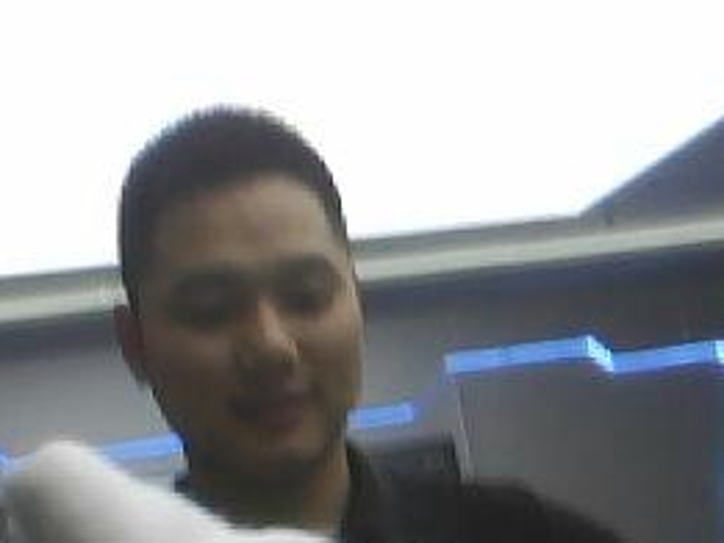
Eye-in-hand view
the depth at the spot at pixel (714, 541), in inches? 218 in.
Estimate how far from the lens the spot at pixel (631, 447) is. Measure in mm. 5606 mm.
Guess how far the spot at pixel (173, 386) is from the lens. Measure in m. 0.87 m.
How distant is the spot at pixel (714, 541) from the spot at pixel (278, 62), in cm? 304 cm.
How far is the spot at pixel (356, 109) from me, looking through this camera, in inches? 154 in.
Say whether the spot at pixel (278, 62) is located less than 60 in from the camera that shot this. No.
